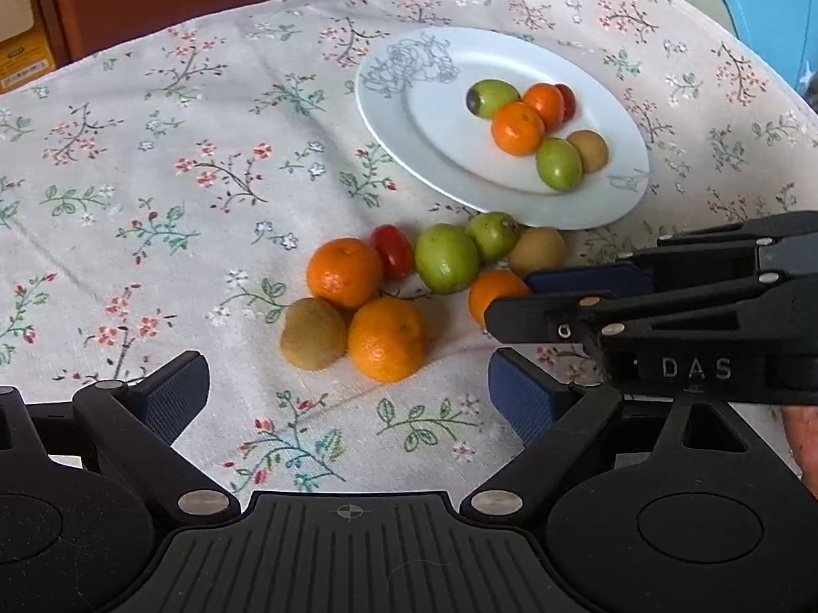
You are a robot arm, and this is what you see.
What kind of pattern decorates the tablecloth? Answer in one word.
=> Floral
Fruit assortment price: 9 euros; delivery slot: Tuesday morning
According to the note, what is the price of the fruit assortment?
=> 9 euros
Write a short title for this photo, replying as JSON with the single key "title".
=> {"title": "Gripper Reaching for Fruit Beside a White Plate"}
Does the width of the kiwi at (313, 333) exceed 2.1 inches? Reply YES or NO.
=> NO
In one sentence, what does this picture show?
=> Black gripper jaws reach over a flower-patterned tablecloth where orange, green, brown and red fruits lie beside a white plate holding more fruit.
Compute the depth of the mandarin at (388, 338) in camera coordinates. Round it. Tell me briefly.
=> About 7 inches from the camera.
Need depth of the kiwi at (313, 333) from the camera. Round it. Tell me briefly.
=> It's 8 inches away.
